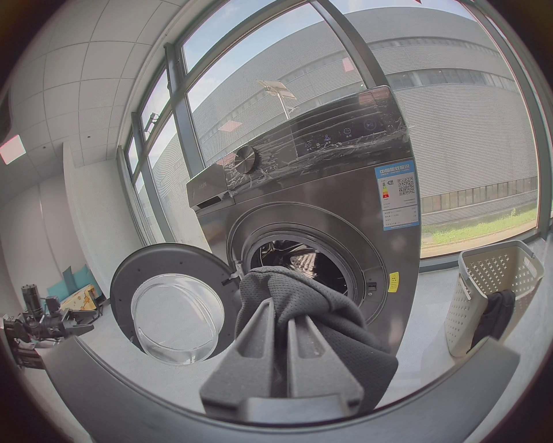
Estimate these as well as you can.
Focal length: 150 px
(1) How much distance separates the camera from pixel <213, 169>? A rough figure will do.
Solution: 37 cm from the camera.
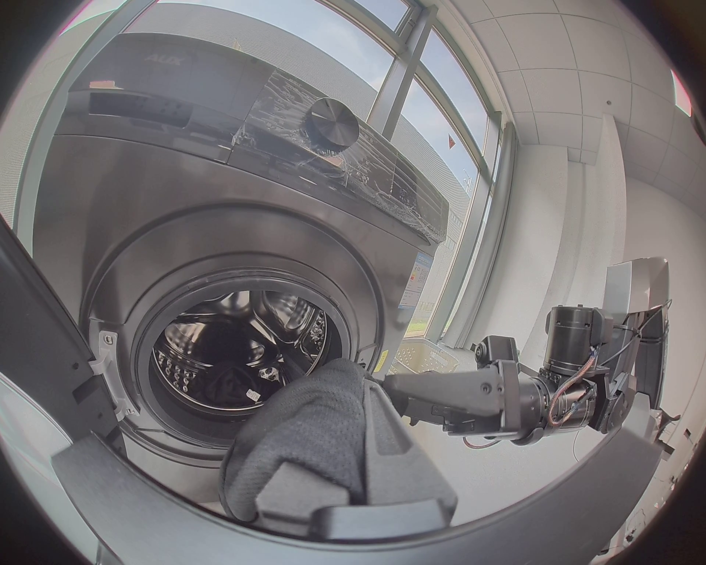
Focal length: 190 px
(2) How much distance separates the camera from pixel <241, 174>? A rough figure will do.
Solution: 14 cm from the camera.
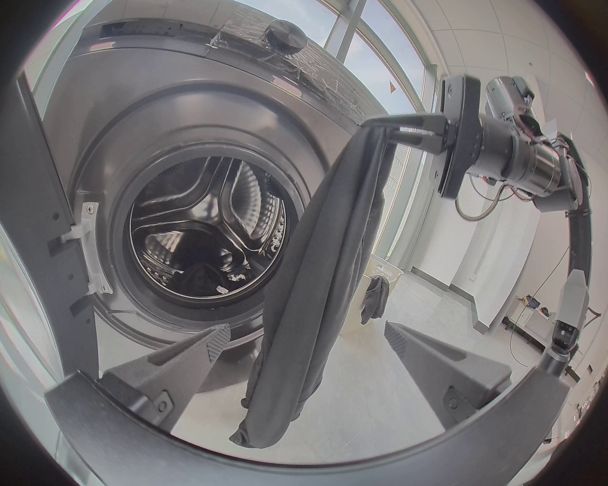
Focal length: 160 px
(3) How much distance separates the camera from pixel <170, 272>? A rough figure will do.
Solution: 43 cm from the camera.
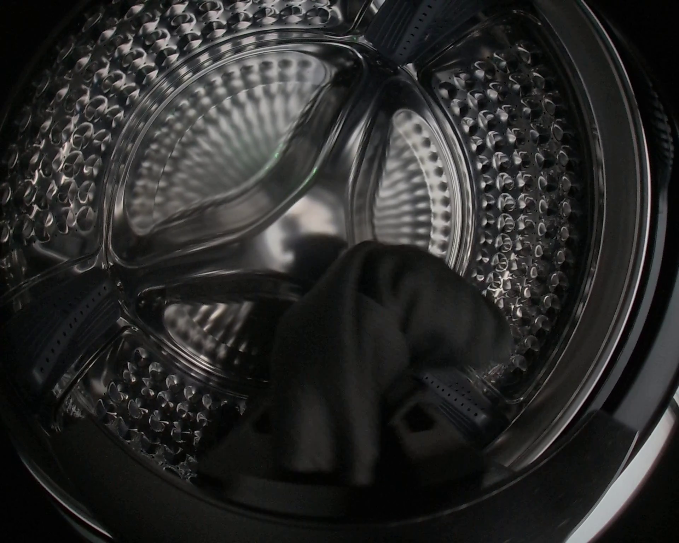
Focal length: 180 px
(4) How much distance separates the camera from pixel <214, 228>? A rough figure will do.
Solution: 15 cm from the camera.
